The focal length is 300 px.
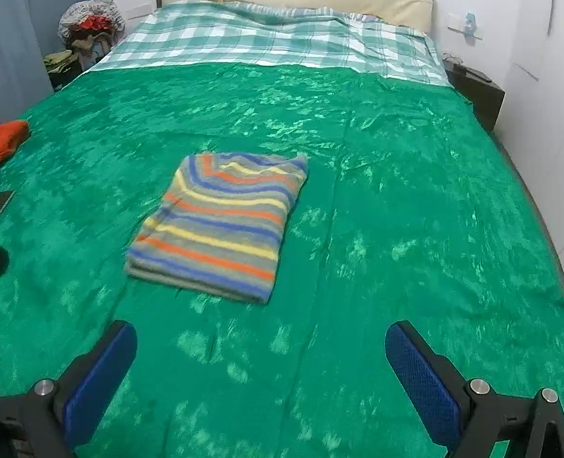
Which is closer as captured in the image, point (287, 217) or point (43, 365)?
point (43, 365)

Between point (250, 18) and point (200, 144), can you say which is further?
point (250, 18)

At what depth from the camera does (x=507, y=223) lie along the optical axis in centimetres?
40.5

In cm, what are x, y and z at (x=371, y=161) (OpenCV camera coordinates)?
(16.2, -12.2, 51.0)

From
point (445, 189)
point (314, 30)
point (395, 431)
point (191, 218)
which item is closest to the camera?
point (395, 431)

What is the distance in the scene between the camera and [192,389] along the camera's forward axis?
9.68 inches

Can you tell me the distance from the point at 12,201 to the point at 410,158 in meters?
0.83

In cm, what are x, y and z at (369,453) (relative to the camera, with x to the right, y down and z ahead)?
(8.5, 20.6, 20.7)

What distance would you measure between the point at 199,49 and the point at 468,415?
1475 mm

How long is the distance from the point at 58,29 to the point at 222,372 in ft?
8.06

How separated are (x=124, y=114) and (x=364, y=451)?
86.4 centimetres

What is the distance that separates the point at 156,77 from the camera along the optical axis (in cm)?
90.8

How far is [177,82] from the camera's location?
841 millimetres

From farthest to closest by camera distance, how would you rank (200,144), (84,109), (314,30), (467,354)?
(314,30), (84,109), (200,144), (467,354)

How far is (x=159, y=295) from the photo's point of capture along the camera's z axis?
317mm

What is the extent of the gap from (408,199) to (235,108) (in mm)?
456

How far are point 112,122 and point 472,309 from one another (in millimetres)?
851

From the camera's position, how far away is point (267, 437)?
0.22m

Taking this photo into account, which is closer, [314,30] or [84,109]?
[84,109]

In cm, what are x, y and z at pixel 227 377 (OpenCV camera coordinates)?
(-5.1, 14.4, 25.8)

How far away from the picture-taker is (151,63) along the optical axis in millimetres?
1084

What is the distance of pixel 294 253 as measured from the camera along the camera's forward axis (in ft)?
1.20

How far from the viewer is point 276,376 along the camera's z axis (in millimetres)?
261
